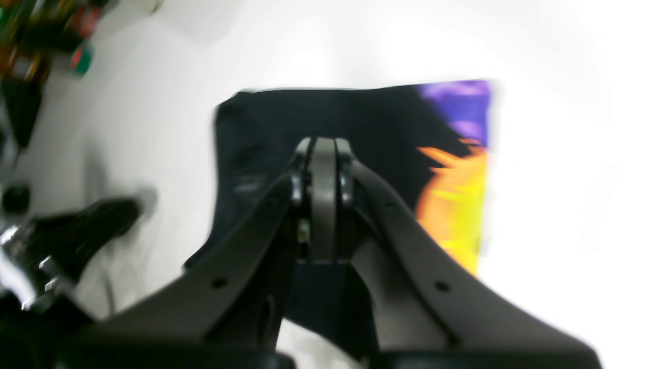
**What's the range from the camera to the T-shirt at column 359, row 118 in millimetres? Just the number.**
253

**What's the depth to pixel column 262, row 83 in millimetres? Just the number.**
314

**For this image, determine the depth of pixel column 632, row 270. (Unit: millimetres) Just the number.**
166

